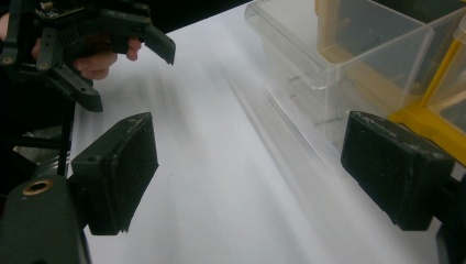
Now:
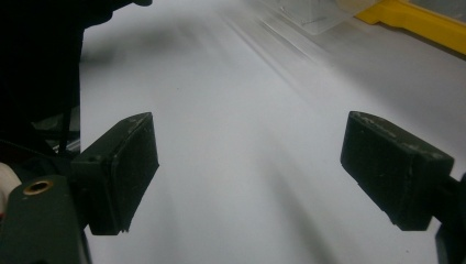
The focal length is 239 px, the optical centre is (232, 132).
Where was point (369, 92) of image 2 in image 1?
[389, 229]
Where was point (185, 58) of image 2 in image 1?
[184, 132]
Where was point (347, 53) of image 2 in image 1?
hidden
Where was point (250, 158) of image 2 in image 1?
out of view
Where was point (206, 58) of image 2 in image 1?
[206, 136]
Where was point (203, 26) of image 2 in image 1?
[207, 90]
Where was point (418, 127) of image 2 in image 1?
out of view
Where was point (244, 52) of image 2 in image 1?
[248, 136]
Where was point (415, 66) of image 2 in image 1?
hidden
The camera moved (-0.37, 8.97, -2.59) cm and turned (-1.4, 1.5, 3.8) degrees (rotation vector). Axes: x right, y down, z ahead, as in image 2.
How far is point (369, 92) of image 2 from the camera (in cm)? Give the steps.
Same point in image 1: (389, 229)
Lens distortion: small
Without the rotation = (389, 229) rotated by (1.4, -1.5, -3.8) degrees = (385, 211)
Disparity in y = 211 - 92 = 119 px
Pixels from centre = 211 - 132 = 79 px
Depth = (focal length · move down - pixels from centre · move ahead) / disparity = (239 · 8.97 - 79 · (-2.59)) / 119 = (2143.83 - (-204.61)) / 119 = 2348.44 / 119 = 19.7 cm
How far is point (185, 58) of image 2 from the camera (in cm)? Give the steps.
Same point in image 1: (184, 132)
Lens distortion: small
Without the rotation = (184, 132) rotated by (1.4, -1.5, -3.8) degrees = (177, 130)
Disparity in y = 130 - 58 = 72 px
Pixels from centre = 130 - 132 = -2 px
Depth = (focal length · move down - pixels from centre · move ahead) / disparity = (239 · 8.97 - (-2) · (-2.59)) / 72 = (2143.83 - 5.18) / 72 = 2138.65 / 72 = 29.7 cm
